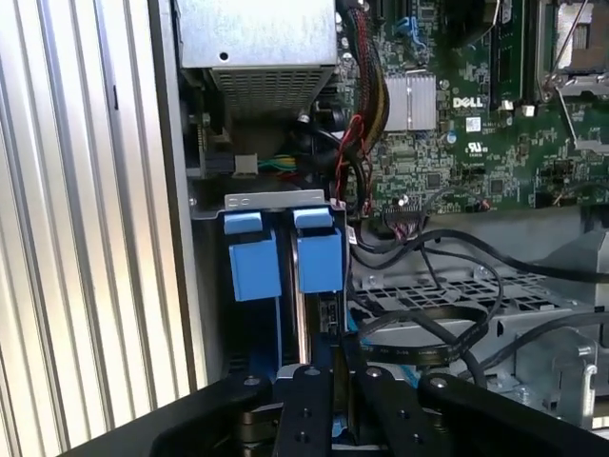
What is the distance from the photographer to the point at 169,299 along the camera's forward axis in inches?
12.75

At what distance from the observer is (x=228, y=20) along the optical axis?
0.14m

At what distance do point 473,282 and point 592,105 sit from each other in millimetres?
187

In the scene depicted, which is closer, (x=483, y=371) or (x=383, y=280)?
(x=483, y=371)

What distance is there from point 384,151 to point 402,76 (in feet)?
0.19

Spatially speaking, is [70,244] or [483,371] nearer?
[483,371]

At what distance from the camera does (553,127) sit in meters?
0.33

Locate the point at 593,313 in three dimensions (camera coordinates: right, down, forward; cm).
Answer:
(17.3, 4.8, 22.2)

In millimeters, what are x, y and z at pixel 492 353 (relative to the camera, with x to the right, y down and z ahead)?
(128, 82, 254)

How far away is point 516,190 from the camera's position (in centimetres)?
33.0

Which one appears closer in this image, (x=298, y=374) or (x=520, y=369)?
(x=298, y=374)

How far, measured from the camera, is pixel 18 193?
0.968ft

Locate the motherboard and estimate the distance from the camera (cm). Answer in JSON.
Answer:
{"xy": [476, 114], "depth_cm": 31.4}

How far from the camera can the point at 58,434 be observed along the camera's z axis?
322 millimetres

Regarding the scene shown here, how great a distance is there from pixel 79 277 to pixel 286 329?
20.7 centimetres

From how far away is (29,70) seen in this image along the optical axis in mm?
285

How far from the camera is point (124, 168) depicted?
305mm

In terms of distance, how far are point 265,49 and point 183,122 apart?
4.4cm
